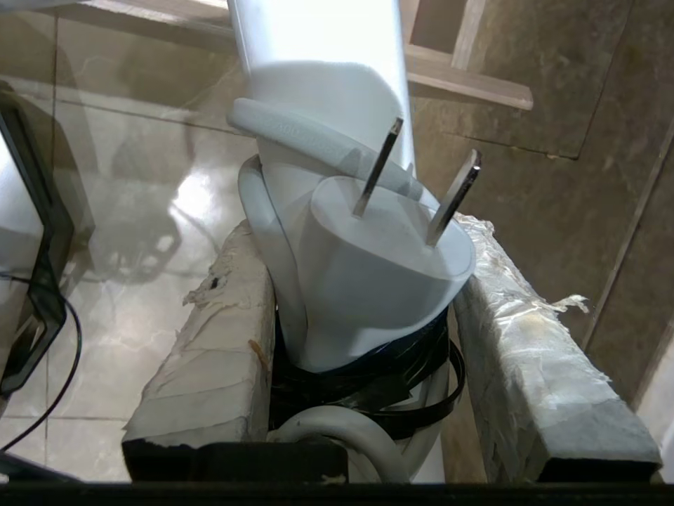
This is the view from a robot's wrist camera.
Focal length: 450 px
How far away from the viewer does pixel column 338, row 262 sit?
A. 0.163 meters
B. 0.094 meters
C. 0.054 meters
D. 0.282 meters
B. 0.094 meters
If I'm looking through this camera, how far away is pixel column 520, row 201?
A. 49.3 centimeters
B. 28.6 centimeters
A. 49.3 centimeters
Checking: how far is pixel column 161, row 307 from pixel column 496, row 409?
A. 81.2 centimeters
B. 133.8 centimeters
A. 81.2 centimeters
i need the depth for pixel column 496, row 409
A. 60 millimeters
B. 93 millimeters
B. 93 millimeters
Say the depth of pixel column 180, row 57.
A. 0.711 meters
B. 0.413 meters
A. 0.711 meters
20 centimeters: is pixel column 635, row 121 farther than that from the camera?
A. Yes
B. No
A. Yes
